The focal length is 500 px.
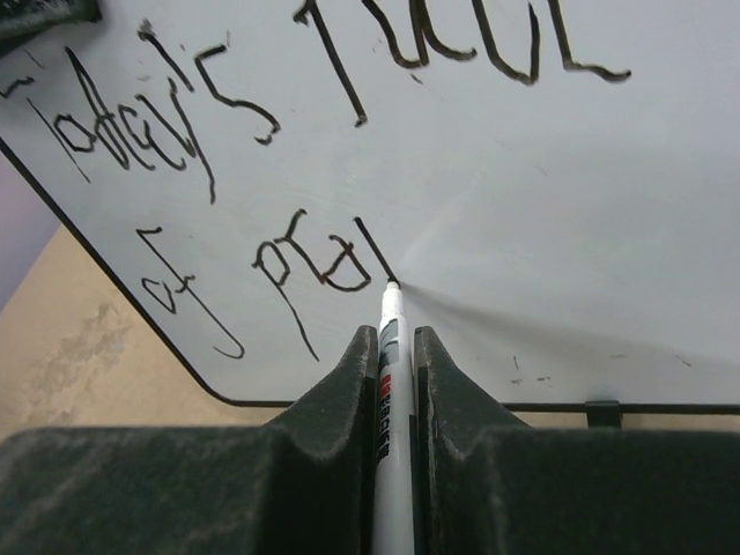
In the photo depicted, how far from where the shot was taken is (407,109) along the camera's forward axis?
15.5cm

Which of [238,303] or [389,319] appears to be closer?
[389,319]

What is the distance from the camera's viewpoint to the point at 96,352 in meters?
0.454

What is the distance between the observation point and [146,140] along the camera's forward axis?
0.204 meters

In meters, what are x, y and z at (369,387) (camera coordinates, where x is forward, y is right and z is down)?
(0.118, 0.000, 0.026)

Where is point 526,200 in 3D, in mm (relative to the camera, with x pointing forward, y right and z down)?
(159, 51, -25)

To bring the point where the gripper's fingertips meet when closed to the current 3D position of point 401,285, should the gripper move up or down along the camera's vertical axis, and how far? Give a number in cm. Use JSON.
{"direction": "up", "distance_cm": 2.5}

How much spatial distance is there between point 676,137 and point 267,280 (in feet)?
0.551

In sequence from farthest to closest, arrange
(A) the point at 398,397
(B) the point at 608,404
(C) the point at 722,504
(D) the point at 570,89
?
(B) the point at 608,404
(D) the point at 570,89
(A) the point at 398,397
(C) the point at 722,504

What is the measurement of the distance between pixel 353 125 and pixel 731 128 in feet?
0.355

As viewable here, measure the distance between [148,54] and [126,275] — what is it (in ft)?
0.420

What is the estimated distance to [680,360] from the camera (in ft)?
0.572

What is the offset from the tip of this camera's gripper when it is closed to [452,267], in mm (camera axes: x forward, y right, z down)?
(39, 23, -32)

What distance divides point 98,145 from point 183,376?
0.212 metres

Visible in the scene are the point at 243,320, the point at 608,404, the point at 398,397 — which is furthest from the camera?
the point at 243,320

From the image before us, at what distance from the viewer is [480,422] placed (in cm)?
8.9

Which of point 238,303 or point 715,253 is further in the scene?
point 238,303

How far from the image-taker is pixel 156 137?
20.0cm

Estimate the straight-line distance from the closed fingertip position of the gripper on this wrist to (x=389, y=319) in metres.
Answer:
0.022

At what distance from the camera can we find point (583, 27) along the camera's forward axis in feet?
0.406

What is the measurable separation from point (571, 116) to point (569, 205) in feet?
0.094

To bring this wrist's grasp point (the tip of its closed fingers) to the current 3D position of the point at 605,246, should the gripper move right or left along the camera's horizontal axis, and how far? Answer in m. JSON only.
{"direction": "right", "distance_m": 0.068}

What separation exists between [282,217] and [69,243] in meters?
0.466

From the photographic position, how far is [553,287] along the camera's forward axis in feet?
0.576

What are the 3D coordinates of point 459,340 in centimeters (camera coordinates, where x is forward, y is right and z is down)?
(21.0, 3.8, 2.7)

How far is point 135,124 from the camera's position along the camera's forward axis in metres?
0.200

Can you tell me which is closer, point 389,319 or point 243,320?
point 389,319
